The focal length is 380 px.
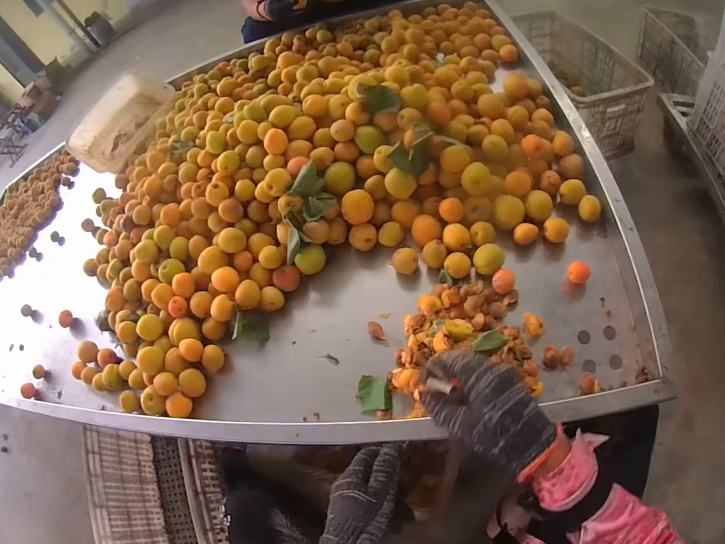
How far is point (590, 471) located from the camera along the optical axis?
9.68 inches

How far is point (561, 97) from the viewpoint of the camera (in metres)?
0.55

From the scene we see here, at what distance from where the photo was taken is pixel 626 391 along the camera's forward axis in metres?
0.34

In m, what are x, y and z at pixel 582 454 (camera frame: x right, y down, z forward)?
(0.188, 0.148, 0.255)

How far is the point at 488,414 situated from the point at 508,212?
0.32 meters

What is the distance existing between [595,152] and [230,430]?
656mm

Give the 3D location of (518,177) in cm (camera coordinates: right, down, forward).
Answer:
(22.8, -13.9, 51.4)

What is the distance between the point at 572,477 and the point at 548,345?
0.21 metres

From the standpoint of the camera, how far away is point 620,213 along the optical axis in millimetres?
437

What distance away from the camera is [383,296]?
1.821 ft

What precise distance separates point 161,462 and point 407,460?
0.69 meters

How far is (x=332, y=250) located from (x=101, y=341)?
1.656ft

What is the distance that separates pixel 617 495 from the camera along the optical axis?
0.775ft

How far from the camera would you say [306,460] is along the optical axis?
0.77m

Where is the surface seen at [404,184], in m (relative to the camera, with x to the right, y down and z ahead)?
(0.060, -0.124, 0.534)

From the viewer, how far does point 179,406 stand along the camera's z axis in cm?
49.7

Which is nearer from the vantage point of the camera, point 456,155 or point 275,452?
point 456,155

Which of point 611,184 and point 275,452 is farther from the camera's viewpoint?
point 275,452

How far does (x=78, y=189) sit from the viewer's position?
97.2 cm

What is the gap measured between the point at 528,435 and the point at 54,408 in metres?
0.78
